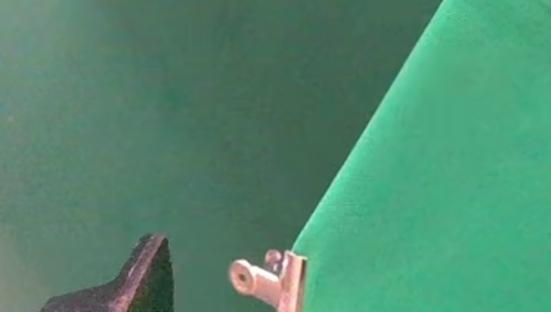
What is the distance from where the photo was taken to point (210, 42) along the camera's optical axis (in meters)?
0.47

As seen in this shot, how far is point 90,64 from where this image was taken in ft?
1.98

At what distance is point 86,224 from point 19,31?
21.2 cm

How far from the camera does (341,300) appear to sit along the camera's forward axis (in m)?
0.41

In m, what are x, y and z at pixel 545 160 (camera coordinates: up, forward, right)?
(-0.002, 0.294, 0.128)

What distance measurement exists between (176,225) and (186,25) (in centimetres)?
16.4

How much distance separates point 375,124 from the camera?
368mm

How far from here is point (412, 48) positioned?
1.122ft

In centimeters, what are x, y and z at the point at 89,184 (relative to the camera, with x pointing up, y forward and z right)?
(-2.9, 65.0, -18.0)

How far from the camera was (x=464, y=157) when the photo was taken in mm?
326

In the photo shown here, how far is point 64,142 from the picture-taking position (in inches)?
26.54

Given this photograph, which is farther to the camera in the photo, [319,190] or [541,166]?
[319,190]

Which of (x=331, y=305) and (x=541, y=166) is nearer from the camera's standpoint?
(x=541, y=166)

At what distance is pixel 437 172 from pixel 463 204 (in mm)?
22

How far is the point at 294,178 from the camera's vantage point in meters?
0.43

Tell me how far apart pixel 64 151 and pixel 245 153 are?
0.29 metres

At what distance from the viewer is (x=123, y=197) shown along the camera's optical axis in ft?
1.97

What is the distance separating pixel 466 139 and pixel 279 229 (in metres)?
0.17

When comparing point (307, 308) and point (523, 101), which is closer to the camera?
point (523, 101)

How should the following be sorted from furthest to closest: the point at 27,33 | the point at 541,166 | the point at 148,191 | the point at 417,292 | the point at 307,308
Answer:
the point at 27,33
the point at 148,191
the point at 307,308
the point at 417,292
the point at 541,166

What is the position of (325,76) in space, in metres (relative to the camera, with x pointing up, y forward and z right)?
(0.047, 0.392, 0.031)

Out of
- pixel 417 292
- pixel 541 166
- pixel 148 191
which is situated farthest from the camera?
pixel 148 191

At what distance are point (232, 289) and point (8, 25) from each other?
0.41 m
